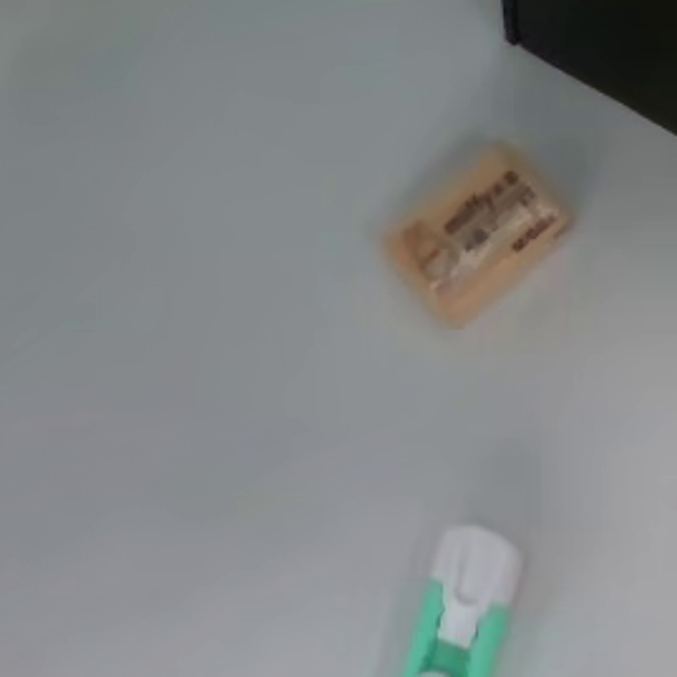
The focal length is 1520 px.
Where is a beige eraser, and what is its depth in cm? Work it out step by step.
Location: (492, 222)
Edges: (415, 288), (542, 181)
Apparent size = √((542 - 415)² + (288 - 181)²) = 166 px
Real size ≈ 3.3 cm
Distance = focal length · real size / apparent size = 1520 · 3.3 / 166 = 30.2 cm
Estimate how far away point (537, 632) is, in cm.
28.8
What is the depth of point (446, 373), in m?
0.304
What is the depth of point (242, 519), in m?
0.304
